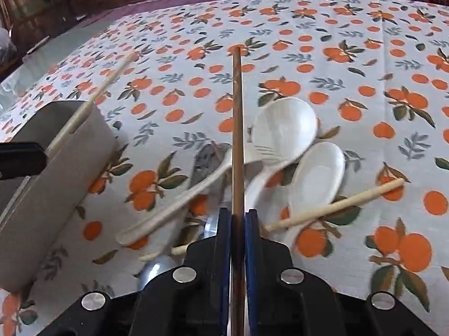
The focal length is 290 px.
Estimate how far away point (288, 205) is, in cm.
20.6
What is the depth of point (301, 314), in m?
0.066
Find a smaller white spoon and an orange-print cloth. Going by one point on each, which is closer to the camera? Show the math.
Smaller white spoon: pixel (319, 174), depth ≈ 20.0 cm
Orange-print cloth: pixel (427, 68), depth ≈ 28.9 cm
Comparison: 20.0 < 28.9
Closer to the camera: smaller white spoon
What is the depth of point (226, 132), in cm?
27.8
